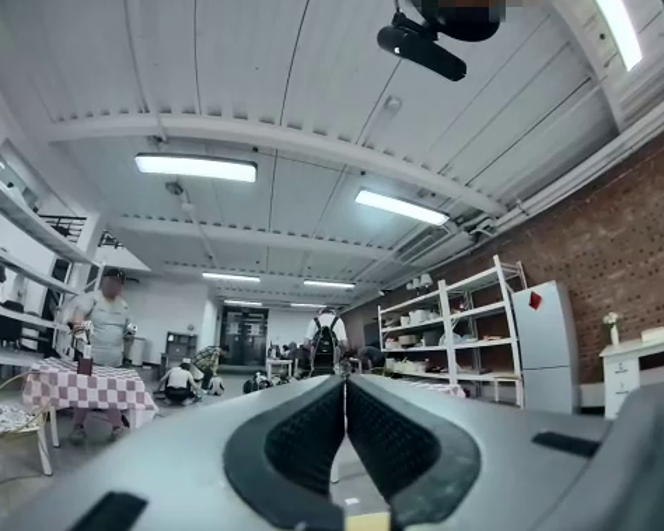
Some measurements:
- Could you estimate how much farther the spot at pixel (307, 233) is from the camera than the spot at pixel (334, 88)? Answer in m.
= 2.11
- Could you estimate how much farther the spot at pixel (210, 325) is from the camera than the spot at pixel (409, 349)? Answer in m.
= 1.47
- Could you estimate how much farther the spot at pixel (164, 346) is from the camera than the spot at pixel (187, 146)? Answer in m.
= 2.58
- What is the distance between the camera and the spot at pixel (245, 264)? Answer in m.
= 4.56
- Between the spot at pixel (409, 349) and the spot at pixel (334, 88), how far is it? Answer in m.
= 3.88
